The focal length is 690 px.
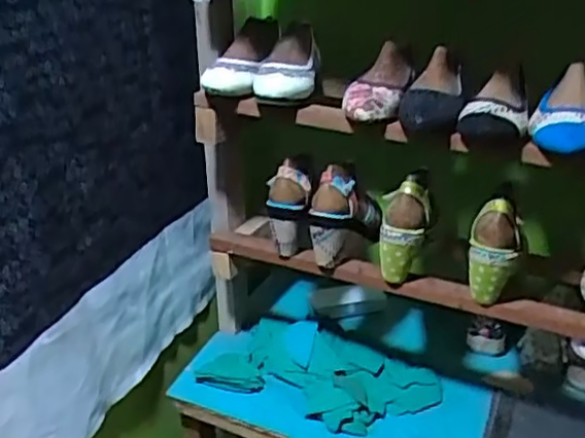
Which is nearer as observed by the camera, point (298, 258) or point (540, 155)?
point (540, 155)

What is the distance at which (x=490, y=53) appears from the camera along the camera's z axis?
37.92 inches

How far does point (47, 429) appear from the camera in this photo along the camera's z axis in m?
0.949

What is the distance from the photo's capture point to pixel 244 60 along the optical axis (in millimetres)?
1021

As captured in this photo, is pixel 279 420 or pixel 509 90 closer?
pixel 509 90

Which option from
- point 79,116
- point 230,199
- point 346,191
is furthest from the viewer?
point 230,199

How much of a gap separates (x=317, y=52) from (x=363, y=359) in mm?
550

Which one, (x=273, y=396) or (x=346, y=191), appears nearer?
(x=346, y=191)

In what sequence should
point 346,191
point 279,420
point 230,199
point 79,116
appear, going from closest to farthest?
point 79,116 < point 346,191 < point 279,420 < point 230,199

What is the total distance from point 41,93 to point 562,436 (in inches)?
37.20

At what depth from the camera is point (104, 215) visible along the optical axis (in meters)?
1.006

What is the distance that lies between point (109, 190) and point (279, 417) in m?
0.464

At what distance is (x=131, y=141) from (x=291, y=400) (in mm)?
510

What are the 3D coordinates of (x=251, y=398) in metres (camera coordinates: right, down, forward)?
(-0.070, 0.307, 1.169)

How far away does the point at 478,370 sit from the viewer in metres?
1.271

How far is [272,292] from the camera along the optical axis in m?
1.450

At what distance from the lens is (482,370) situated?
1.272 m

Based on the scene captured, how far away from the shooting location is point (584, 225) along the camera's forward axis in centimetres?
115.2

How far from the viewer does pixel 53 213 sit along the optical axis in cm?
89.2

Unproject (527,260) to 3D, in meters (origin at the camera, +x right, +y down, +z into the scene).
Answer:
(0.389, 0.069, 1.154)

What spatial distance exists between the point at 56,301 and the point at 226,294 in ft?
1.429

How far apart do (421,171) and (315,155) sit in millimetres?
233

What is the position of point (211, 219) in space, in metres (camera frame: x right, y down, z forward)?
(-0.152, 0.001, 1.279)
